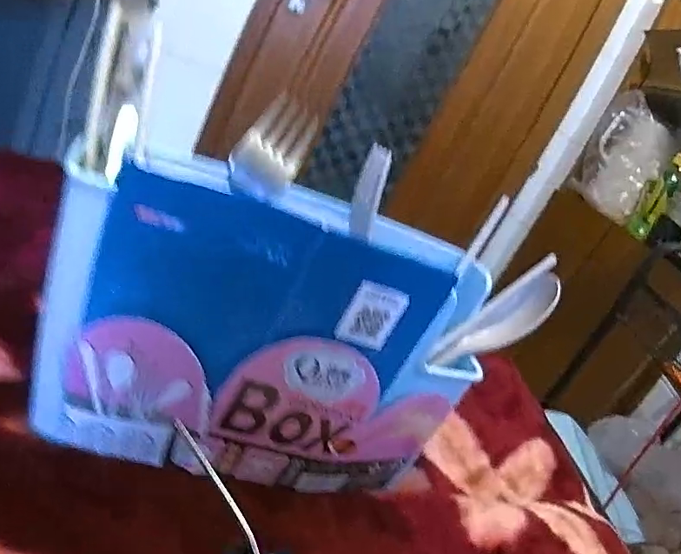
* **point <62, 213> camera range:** 6.1 in
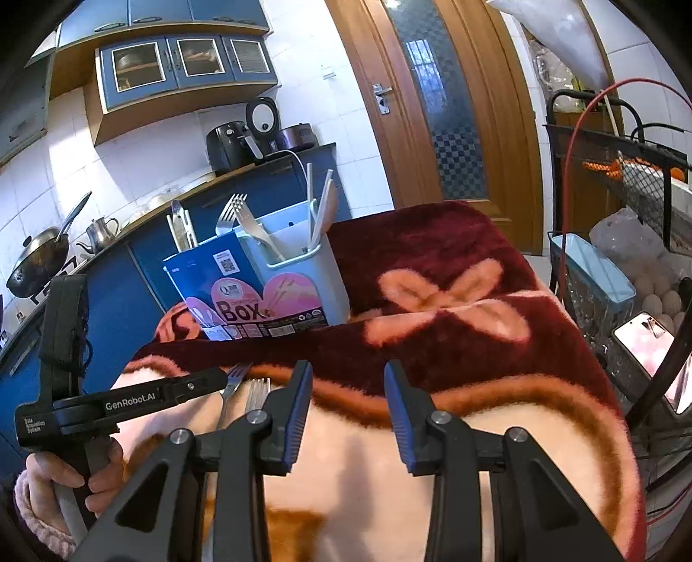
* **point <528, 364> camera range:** 5.8 in
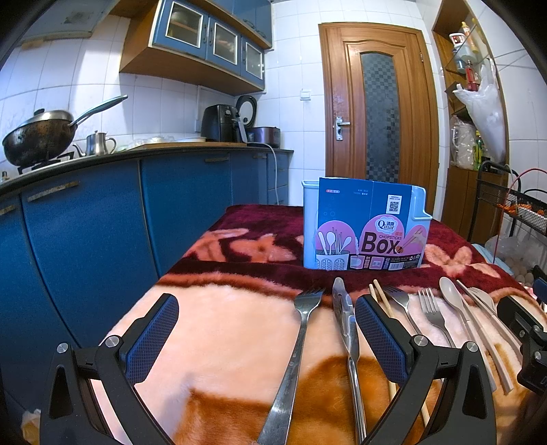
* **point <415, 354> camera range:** 2.2 in
